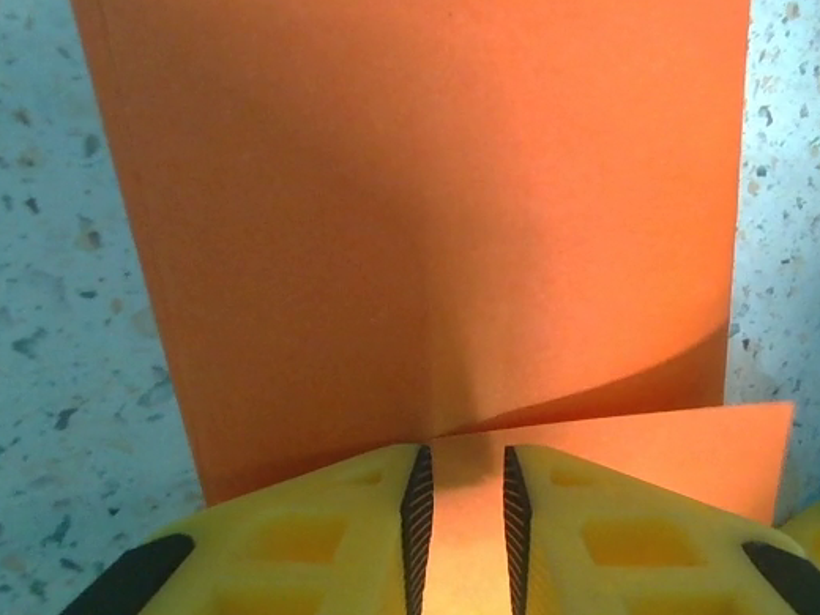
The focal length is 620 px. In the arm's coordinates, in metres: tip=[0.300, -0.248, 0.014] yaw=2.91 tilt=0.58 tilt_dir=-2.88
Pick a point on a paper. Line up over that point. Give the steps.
Paper: pixel (429, 153)
Spot straight below the gripper: (454, 459)
Error right in the picture ≈ -0.004 m
Error up in the picture ≈ 0.047 m
Picture right, in the arm's axes = (cos(yaw), sin(yaw)) = (cos(2.91), sin(2.91)) = (-0.973, 0.230)
Picture up, in the arm's axes = (-sin(yaw), cos(yaw)) = (-0.230, -0.973)
Move = error right * picture right + error up * picture up = -0.004 * (-0.973, 0.230) + 0.047 * (-0.230, -0.973) = (-0.007, -0.047) m
New position = tip + move = (0.300, -0.248) + (-0.007, -0.047) = (0.293, -0.295) m
Length of the move = sqrt((-0.007)^2 + (-0.047)^2) = 0.048 m
Already lined up (within 0.02 m)? 0.048 >= 0.02, so no
